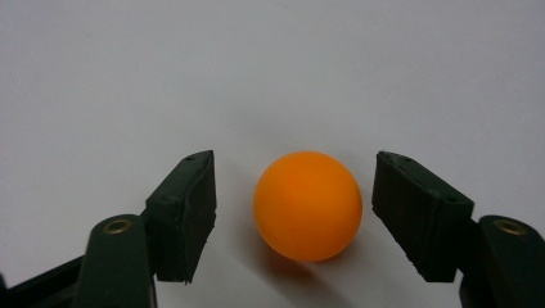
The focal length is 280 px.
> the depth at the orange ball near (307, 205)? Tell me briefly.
Relative to the camera, the orange ball near (307, 205) sits at a depth of 0.09 meters.
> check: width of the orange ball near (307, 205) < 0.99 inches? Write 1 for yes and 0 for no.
0
